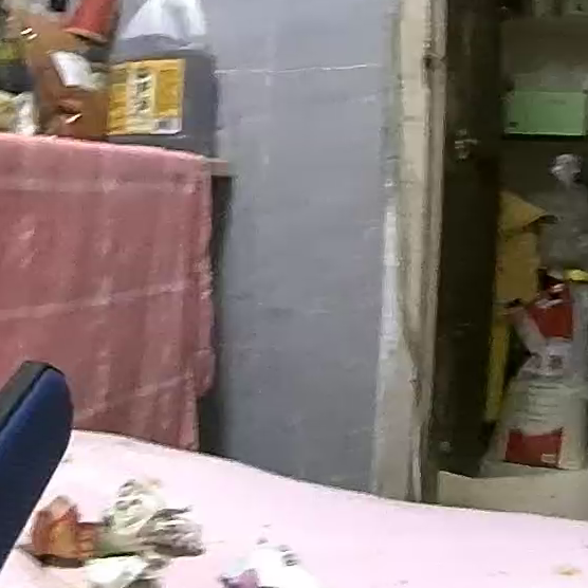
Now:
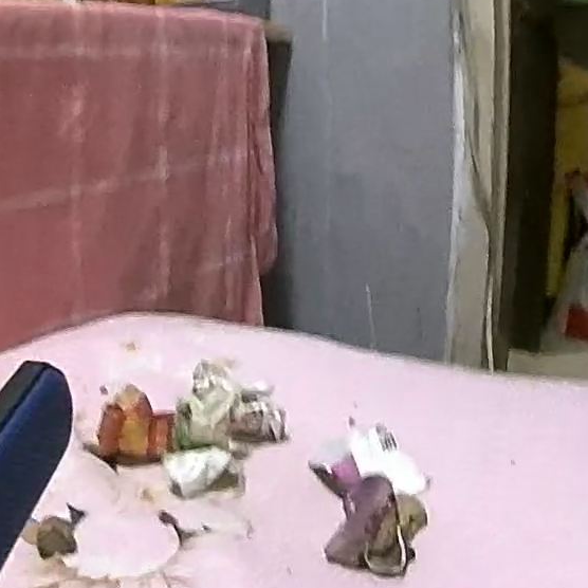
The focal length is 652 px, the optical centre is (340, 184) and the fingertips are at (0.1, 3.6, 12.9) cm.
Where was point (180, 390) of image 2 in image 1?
[105, 504]
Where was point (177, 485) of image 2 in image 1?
[97, 586]
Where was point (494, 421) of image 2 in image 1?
[391, 545]
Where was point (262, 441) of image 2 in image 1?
[178, 553]
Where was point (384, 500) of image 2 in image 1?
out of view
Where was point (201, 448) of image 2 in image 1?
[121, 556]
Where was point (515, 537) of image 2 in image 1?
out of view
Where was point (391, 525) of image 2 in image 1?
out of view
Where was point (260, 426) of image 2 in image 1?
[176, 540]
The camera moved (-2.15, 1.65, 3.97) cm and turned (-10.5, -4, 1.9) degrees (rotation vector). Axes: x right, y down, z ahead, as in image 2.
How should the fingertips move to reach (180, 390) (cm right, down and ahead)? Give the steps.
In image 1: (105, 504)
Lens distortion: too large to triangulate
Depth by eye ≈ 36.4 cm
Right of the camera ≈ -9.5 cm
Down from the camera ≈ 12.2 cm
Offset = (right, down, depth) - fingertips = (-9.5, 12.2, 36.4) - (0.1, 3.6, 12.9) = (-9.6, 8.6, 23.5) cm
If I closed now, would that point be between the fingertips? no
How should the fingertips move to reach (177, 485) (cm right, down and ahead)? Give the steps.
In image 1: (97, 586)
Lens distortion: too large to triangulate
Depth by eye ≈ 26.2 cm
Right of the camera ≈ -7.3 cm
Down from the camera ≈ 13.5 cm
Offset = (right, down, depth) - fingertips = (-7.3, 13.5, 26.2) - (0.1, 3.6, 12.9) = (-7.4, 9.9, 13.3) cm
If I closed now, would that point be between the fingertips? no
